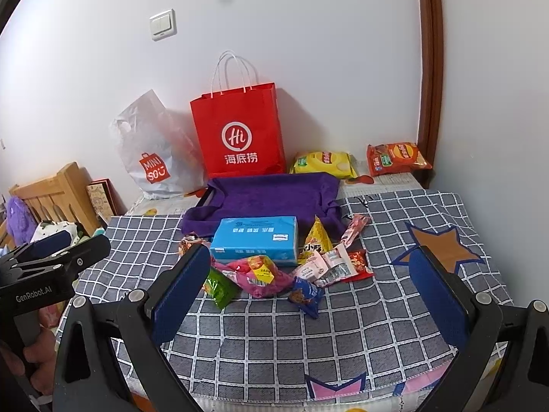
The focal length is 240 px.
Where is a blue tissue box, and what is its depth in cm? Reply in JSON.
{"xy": [240, 236], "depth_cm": 40.3}
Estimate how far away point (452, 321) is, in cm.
6.1
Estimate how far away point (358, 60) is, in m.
0.614
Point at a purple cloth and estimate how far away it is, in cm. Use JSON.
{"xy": [304, 197], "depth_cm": 59.4}
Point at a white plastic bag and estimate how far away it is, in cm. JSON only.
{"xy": [157, 154], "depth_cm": 56.0}
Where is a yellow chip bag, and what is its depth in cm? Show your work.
Pixel: (334, 162)
Edge pixels: (293, 163), (351, 165)
Size in pixels = √((351 - 293)² + (165 - 163)²) = 58 px
Actual size ≈ 16.8 cm
Distance from the camera = focal length · actual size / size in pixels = 240 · 16.8 / 58 = 69.5 cm
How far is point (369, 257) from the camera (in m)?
0.409
